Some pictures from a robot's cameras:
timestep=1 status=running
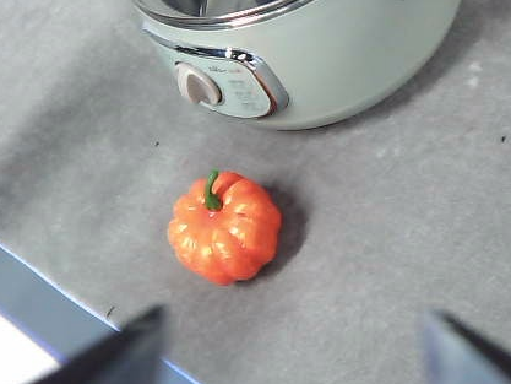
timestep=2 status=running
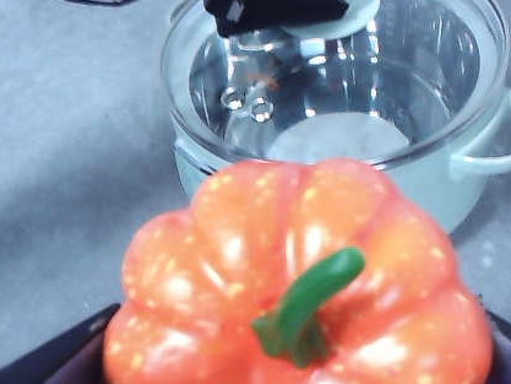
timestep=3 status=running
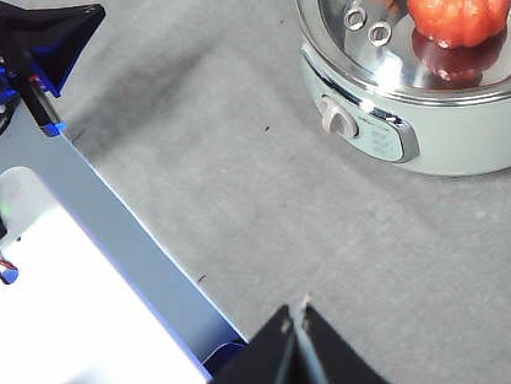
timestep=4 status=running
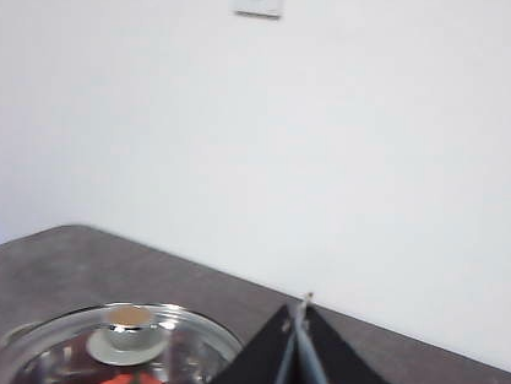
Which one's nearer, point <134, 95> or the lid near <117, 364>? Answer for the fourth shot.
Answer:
the lid near <117, 364>
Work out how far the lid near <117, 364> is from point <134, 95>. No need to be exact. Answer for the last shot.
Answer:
0.66 meters
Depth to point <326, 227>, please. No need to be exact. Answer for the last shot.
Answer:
0.91 meters
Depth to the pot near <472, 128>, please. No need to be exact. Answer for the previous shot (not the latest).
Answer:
0.37 meters
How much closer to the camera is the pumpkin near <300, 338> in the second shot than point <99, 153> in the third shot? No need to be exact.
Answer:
0.51 meters
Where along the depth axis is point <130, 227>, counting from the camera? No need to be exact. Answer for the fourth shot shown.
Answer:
1.14 meters
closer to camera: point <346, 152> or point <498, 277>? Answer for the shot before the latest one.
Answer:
point <498, 277>
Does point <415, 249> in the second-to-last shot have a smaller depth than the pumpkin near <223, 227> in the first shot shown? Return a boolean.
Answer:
false
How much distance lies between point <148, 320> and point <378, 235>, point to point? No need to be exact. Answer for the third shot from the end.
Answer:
0.04 meters
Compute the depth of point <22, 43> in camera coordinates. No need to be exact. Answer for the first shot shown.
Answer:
0.69 meters
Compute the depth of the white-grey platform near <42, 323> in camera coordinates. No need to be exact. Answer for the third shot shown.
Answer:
0.54 meters
